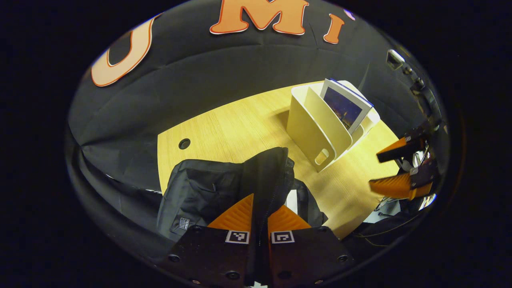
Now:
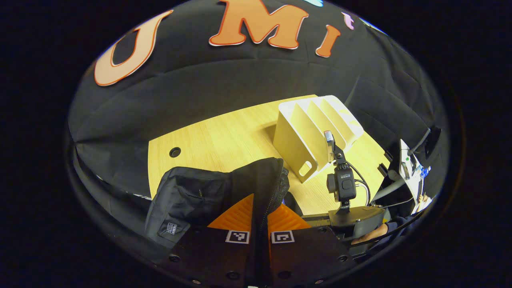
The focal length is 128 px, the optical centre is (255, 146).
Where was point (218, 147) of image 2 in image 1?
[229, 137]
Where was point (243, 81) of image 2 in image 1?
[251, 68]
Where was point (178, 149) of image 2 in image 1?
[188, 140]
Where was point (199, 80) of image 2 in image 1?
[204, 69]
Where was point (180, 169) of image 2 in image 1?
[190, 162]
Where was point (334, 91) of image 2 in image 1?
[346, 77]
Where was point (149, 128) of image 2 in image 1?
[157, 122]
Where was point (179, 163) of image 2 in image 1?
[189, 155]
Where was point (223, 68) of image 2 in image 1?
[228, 55]
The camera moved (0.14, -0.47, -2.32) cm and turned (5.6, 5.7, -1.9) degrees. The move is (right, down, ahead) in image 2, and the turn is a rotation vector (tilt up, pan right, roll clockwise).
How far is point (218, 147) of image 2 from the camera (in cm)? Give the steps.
Match in image 1: (229, 137)
Lens distortion: small
Corrected for the turn = (229, 137) rotated by (-5.6, -5.7, 1.9) degrees = (216, 148)
Shift in x = 216 − 218 = -2 px, too small to triangulate
Depth by eye ≈ 49.2 cm
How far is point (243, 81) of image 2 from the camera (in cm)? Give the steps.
Match in image 1: (251, 68)
Lens distortion: too large to triangulate
Depth by eye ≈ 48.6 cm
